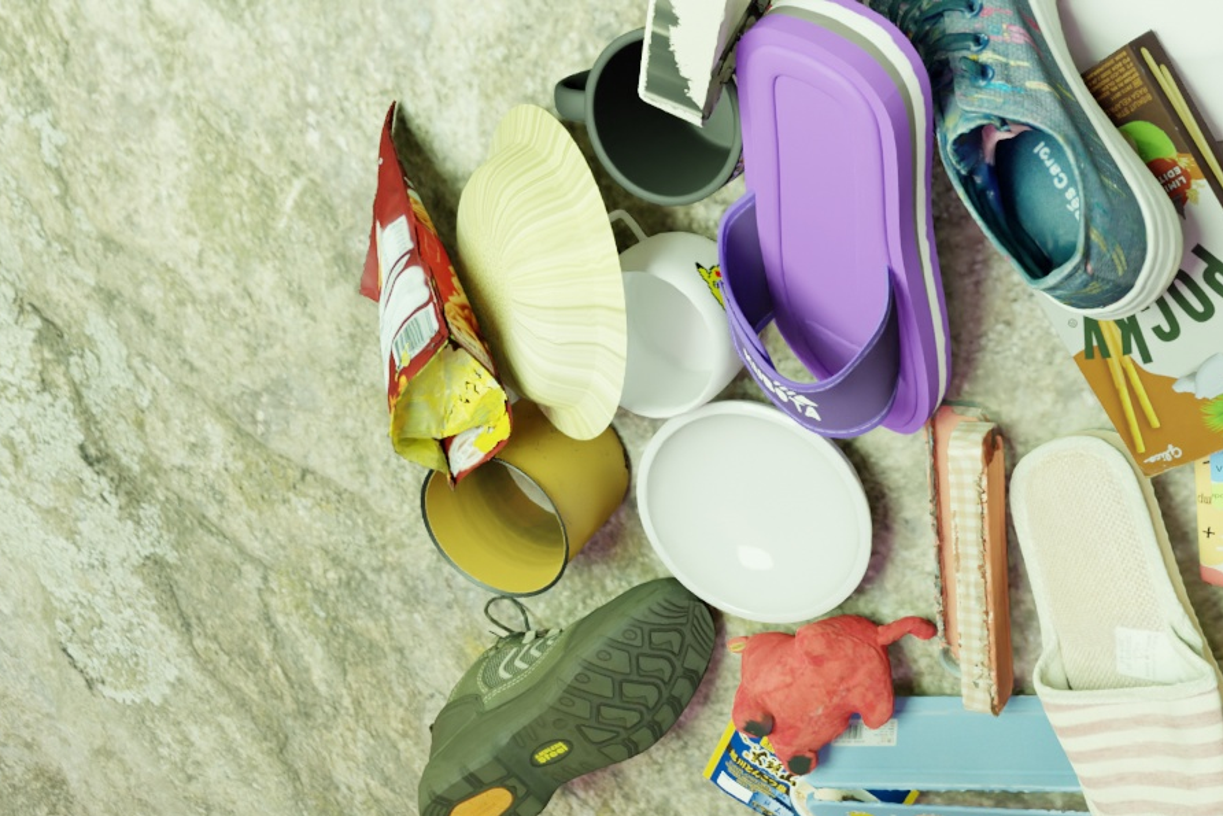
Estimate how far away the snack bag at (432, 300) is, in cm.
72.0
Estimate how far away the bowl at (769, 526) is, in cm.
76.0
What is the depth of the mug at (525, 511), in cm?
78.8
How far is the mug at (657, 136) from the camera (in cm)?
62.8
